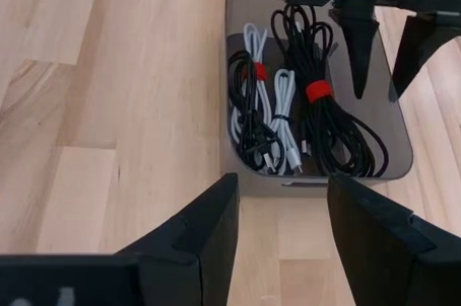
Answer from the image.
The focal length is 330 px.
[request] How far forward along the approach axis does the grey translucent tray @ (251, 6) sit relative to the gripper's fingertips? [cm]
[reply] 24.0 centimetres in the pointing direction.
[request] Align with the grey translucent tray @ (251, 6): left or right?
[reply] Looks like left.
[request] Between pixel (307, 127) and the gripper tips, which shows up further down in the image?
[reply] In the image, the gripper tips appear further down.
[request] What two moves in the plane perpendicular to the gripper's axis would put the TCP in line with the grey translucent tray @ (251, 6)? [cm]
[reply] It's 1.7 centimetres left and 5.6 centimetres up in the gripper's frame.
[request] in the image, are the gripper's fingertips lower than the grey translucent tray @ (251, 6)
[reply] Yes.
